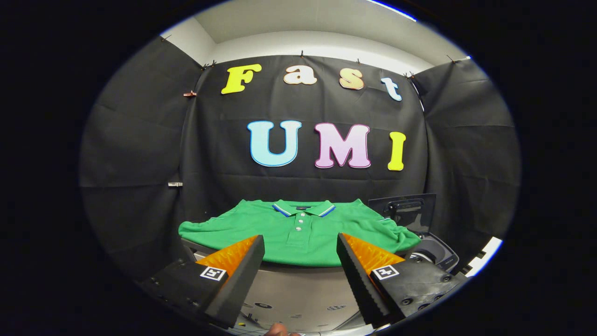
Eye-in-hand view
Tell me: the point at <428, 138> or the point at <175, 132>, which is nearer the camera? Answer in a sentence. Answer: Pretty sure it's the point at <175, 132>.
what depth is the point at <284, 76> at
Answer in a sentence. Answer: The depth is 34.2 inches.
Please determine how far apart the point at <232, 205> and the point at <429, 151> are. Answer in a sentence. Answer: It's about 61.6 inches.
